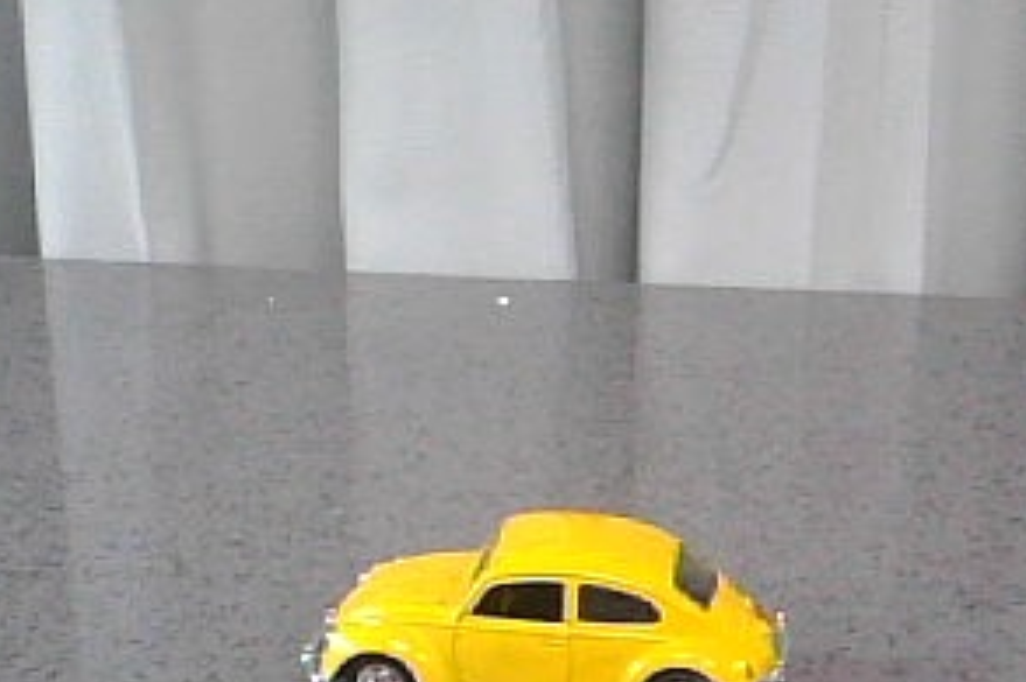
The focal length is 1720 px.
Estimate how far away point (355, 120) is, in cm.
73.9
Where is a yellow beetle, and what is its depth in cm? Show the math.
Position in the image: (586, 610)
Endpoints: (326, 619), (756, 606)
Span in the image = sqrt((756 - 326)^2 + (619 - 606)^2) = 430 px
Physical span: about 10.0 cm
Distance from the camera = focal length * physical span / span in the image = 1720 * 10.0 / 430 = 40.0 cm
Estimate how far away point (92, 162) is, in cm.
74.7
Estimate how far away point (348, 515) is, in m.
0.51
